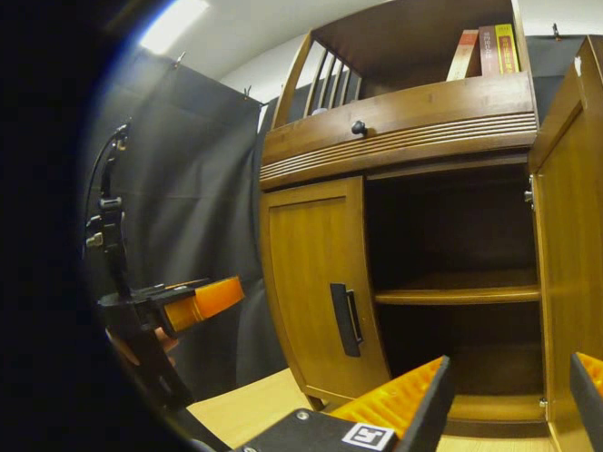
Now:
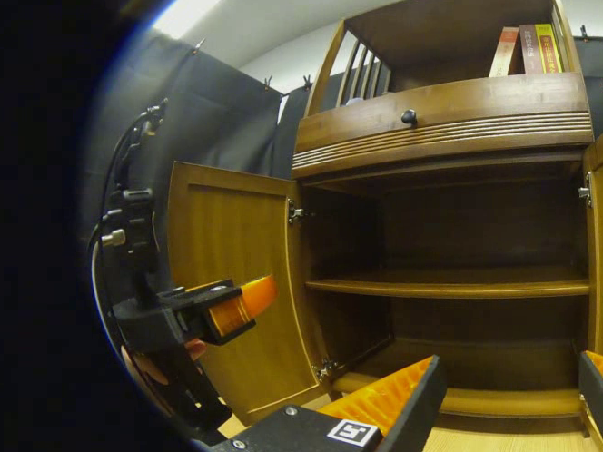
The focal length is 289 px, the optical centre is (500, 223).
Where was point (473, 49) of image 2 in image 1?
[438, 53]
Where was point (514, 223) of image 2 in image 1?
[481, 226]
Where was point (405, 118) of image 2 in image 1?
[355, 128]
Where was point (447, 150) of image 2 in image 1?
[395, 158]
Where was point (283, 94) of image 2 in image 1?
[263, 104]
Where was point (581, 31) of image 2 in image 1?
[553, 30]
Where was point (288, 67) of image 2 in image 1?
[267, 77]
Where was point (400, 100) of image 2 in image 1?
[355, 110]
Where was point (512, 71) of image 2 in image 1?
[470, 73]
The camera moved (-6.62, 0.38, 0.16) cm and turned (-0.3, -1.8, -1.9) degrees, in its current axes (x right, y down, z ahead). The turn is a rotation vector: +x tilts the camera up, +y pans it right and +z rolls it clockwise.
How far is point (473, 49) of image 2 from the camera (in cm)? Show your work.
In image 1: (438, 53)
Lens distortion: too large to triangulate
Estimated depth ~ 80.6 cm
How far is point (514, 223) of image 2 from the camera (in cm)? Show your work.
In image 1: (481, 226)
Lens distortion: small
Corrected for the turn = (481, 226) rotated by (0.3, 1.8, 1.9) degrees = (490, 224)
Shift in x = 490 - 514 = -24 px
Pixels from centre = 490 - 500 = -10 px
Depth = (focal length * move right - pixels from centre * move ahead) / shift = (289 * (-6.62) - (-10) * 0.16) / (-24) = (-1913.18 - (-1.6)) / (-24) = -1911.58 / (-24) = 79.6 cm
